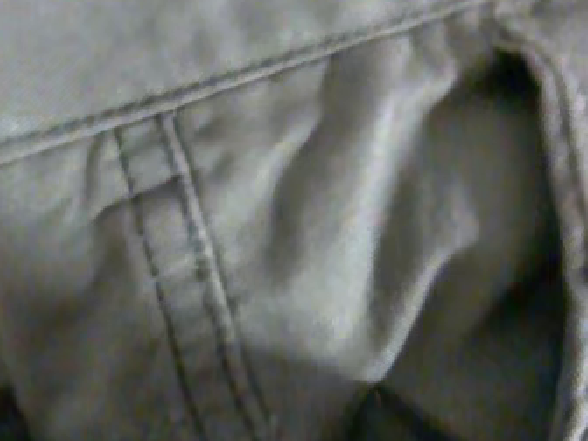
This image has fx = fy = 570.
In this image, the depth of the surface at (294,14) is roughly 3.3in.
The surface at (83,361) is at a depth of 3.0in.
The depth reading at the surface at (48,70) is 2.9in.
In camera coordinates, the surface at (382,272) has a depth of 3.3in.
